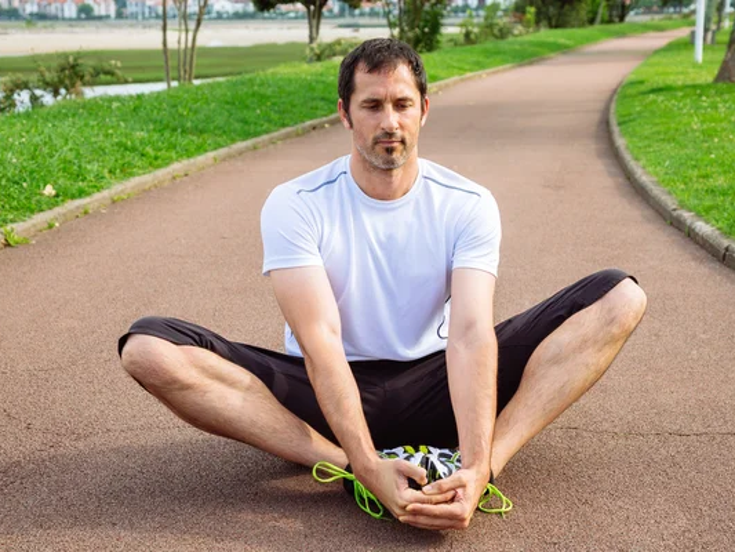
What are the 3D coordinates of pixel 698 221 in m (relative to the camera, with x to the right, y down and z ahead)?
(2.56, -0.42, 8.44)

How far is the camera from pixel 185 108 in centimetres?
1491

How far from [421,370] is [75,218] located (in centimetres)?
598

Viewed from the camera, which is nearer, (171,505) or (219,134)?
(171,505)

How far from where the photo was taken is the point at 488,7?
46.2 meters

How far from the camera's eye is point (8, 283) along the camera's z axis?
23.3ft

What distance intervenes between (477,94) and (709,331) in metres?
16.4

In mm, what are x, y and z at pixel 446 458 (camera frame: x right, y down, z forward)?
(262, 610, 3651)

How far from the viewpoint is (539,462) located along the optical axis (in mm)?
4128

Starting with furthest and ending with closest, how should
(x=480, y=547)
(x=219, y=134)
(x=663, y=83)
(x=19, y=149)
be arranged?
(x=663, y=83)
(x=219, y=134)
(x=19, y=149)
(x=480, y=547)

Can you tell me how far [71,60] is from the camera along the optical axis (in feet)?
69.8

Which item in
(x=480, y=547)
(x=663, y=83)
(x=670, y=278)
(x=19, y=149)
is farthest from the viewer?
(x=663, y=83)

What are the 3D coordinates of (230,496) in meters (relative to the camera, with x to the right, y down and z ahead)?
(-0.48, 0.77, 3.83)

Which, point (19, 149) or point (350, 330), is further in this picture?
point (19, 149)

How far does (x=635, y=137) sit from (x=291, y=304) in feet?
35.8

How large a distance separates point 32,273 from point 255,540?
4.40 meters

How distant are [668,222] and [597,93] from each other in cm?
1367

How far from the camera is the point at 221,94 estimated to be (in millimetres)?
16452

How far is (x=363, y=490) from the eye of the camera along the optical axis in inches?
142

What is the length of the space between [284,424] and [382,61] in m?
1.30

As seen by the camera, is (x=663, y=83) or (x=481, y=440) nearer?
(x=481, y=440)

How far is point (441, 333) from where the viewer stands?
156 inches

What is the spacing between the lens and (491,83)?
24.7m
